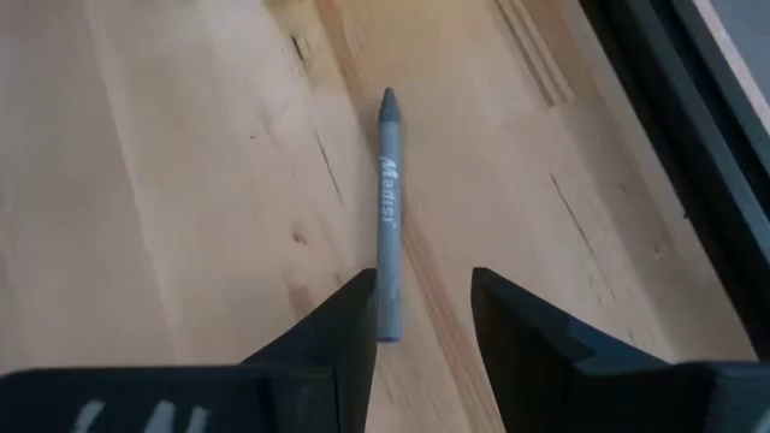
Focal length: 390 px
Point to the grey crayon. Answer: (388, 209)
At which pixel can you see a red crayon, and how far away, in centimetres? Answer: not visible
